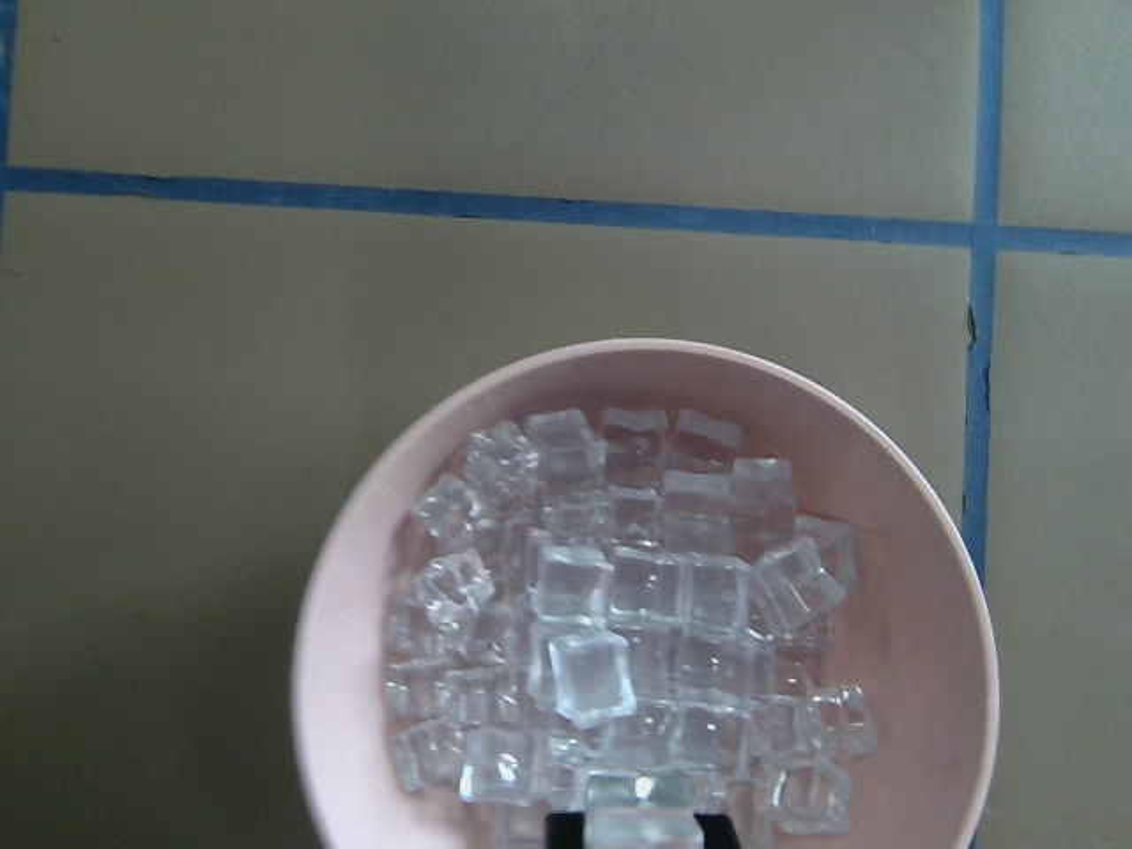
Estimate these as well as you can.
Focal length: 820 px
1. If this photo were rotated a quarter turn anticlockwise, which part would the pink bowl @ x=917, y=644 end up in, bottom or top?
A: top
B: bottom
A
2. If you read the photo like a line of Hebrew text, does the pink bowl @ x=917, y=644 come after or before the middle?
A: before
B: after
A
